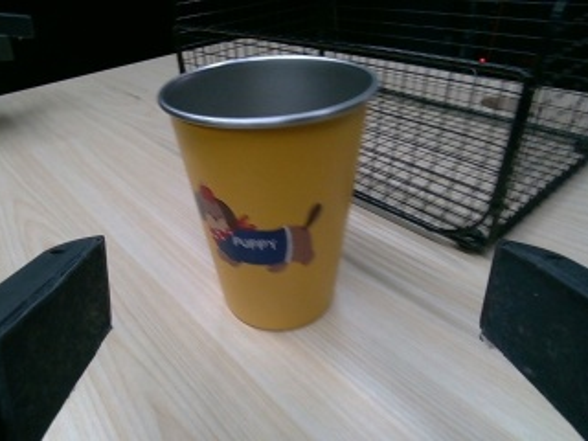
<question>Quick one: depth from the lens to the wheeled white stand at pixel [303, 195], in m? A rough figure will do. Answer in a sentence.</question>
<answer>No wheeled white stand in view, so I can't say.</answer>
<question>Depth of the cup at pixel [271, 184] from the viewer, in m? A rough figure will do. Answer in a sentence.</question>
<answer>I'd say 0.14 meters.</answer>
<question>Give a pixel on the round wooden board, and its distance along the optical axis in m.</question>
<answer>I don't see any round wooden board in this image.</answer>
